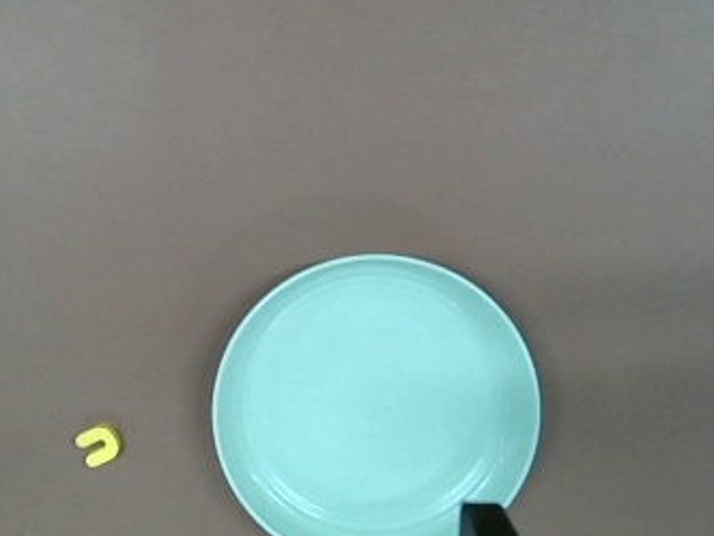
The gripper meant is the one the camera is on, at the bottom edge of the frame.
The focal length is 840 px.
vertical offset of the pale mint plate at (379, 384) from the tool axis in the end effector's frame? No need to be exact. It's 3 inches down in the gripper's frame.
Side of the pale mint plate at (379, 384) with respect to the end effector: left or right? My answer: right.
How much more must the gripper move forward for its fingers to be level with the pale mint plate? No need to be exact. Around 14 inches forward.
